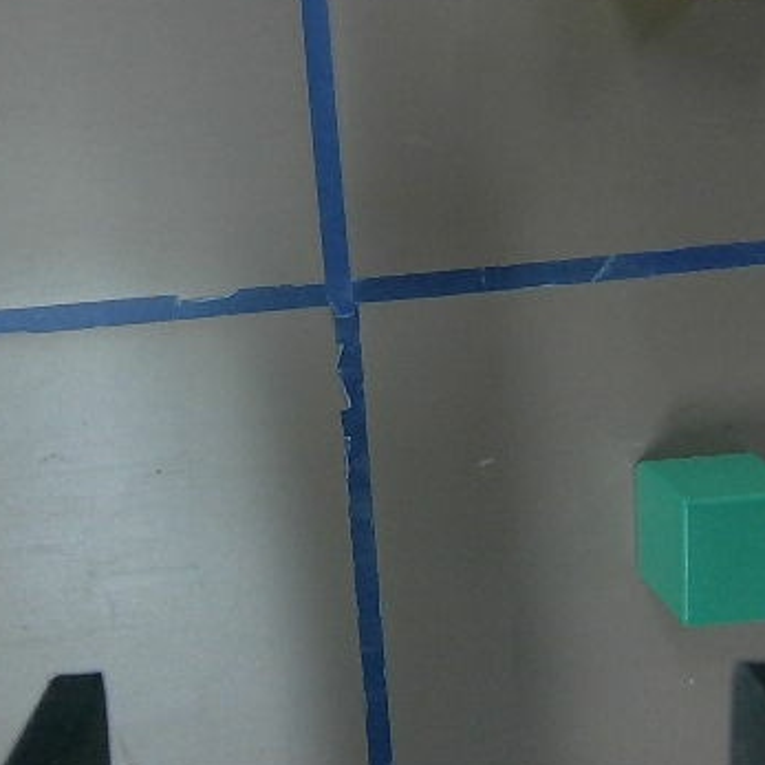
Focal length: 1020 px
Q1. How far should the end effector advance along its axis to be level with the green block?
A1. 20.3 centimetres in the pointing direction.

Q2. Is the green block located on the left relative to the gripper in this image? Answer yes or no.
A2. No

